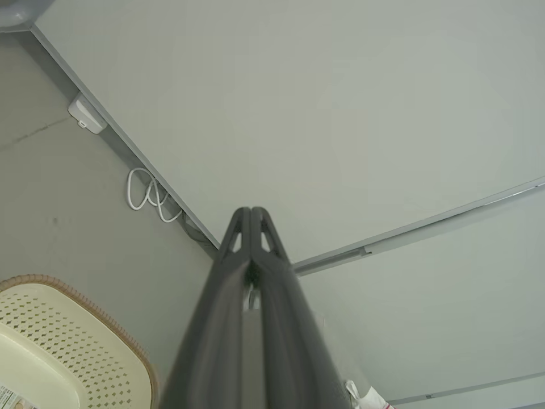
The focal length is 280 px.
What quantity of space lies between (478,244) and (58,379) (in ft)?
3.597

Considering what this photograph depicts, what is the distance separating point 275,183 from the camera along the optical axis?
78.4 cm

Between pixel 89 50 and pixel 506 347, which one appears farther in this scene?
pixel 506 347

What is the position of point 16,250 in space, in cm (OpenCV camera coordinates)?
(-44.5, 8.1, 44.9)

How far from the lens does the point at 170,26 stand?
1.853 feet

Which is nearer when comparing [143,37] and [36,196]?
[36,196]

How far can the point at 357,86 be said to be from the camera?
63.3 cm

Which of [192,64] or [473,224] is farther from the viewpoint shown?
[473,224]

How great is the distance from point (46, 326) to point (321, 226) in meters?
0.693

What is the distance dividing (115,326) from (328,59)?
647 millimetres

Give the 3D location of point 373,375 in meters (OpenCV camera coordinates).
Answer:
(0.487, 0.827, 1.360)

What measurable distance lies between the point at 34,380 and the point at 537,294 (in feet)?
4.710

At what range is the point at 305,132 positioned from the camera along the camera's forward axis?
27.40 inches

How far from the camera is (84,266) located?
1.807ft

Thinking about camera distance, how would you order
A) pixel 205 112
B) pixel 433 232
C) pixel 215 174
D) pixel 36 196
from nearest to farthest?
pixel 36 196 → pixel 205 112 → pixel 215 174 → pixel 433 232

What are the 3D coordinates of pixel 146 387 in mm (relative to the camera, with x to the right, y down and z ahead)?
(-197, 287, 422)

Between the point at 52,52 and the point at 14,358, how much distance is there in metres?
0.634

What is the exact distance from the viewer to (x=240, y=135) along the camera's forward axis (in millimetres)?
704

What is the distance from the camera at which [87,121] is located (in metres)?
0.682

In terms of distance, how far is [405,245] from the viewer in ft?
2.946

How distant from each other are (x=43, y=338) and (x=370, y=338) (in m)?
1.159

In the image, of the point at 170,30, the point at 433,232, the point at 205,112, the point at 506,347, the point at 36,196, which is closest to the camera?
the point at 36,196

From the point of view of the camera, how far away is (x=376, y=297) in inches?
41.07
